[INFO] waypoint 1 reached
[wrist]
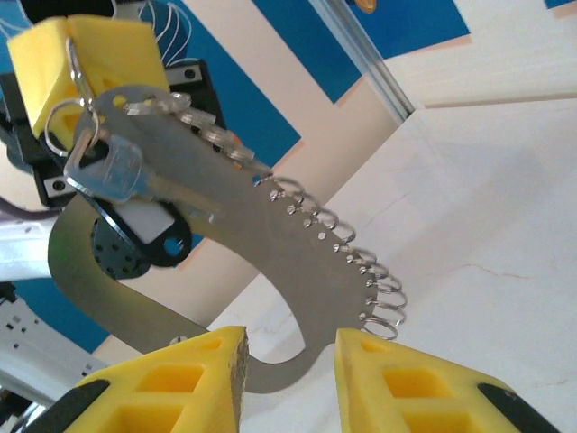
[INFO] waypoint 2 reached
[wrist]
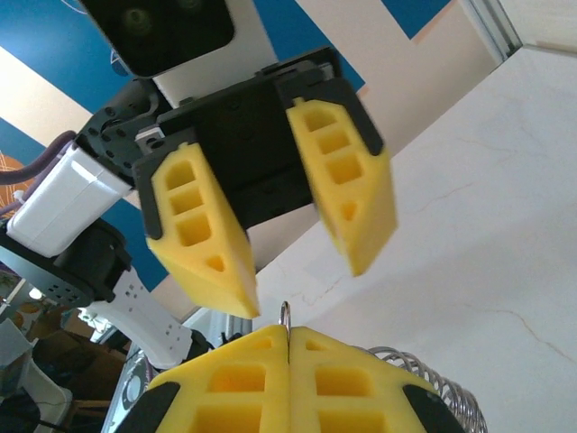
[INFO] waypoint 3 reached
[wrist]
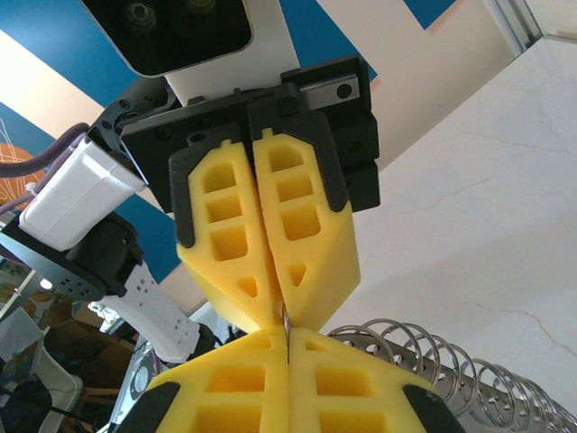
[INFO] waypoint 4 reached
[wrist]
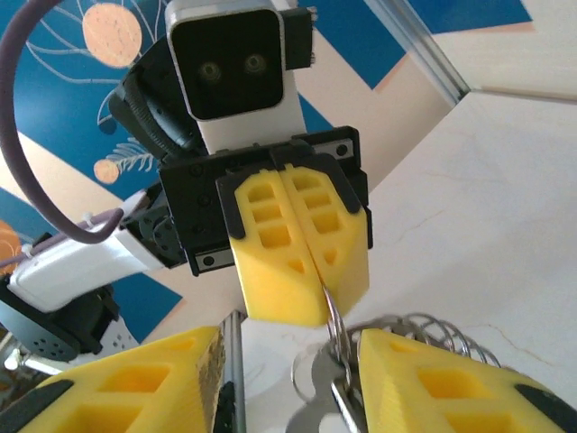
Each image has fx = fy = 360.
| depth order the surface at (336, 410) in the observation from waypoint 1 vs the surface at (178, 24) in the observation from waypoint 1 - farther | surface at (178, 24) in the observation from waypoint 1 |
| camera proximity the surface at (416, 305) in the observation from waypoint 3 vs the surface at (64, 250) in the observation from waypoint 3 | surface at (64, 250) in the observation from waypoint 3 |
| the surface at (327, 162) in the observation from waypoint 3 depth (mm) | 109 |
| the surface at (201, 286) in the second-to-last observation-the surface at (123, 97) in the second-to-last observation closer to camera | surface at (201, 286) in the second-to-last observation |
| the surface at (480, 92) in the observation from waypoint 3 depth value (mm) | 629 |
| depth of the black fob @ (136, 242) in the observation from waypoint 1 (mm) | 122 |
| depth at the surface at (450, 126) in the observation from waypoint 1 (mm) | 666 |
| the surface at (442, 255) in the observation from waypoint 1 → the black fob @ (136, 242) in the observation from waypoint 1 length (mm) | 431 |
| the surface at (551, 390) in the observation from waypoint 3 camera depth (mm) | 308 |
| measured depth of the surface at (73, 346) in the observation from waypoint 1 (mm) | 455 |
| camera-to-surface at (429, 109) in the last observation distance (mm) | 774 |
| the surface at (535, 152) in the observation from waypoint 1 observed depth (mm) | 475 |
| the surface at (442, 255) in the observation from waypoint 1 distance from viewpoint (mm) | 465 |
